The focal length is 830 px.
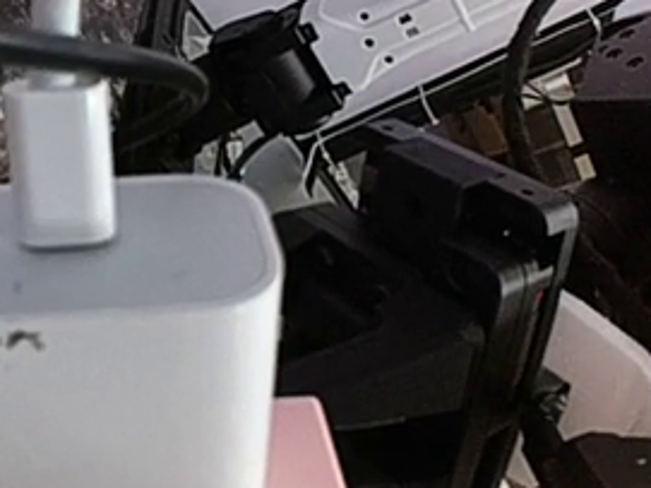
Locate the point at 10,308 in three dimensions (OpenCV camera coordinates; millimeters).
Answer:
(-28, 6, 70)

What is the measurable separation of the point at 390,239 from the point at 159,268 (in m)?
0.123

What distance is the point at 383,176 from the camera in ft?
0.649

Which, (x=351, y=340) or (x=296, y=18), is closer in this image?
(x=351, y=340)

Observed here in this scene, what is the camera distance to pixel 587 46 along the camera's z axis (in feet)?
2.733

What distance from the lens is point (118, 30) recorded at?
62.5 centimetres

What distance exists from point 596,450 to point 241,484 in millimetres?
95

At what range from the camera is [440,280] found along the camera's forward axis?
182 mm

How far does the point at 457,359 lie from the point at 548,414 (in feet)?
0.107

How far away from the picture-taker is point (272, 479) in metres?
0.106

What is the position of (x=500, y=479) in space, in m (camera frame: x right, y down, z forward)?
(0.047, 0.060, 0.207)

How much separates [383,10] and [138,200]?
0.474 meters

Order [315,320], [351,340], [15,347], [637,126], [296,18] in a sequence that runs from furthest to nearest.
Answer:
[296,18] > [637,126] > [315,320] > [351,340] > [15,347]

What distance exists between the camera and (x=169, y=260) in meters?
0.078

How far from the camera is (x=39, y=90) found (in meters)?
0.072

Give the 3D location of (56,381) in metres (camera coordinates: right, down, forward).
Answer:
(-0.025, 0.013, 0.074)

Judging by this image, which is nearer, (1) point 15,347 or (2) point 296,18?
(1) point 15,347

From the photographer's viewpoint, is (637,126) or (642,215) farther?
(637,126)

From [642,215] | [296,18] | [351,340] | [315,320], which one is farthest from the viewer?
[296,18]

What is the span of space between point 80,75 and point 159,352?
0.090 ft

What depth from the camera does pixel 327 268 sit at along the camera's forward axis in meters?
0.196

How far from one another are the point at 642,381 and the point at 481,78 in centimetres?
72.2

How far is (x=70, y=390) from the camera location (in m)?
0.075
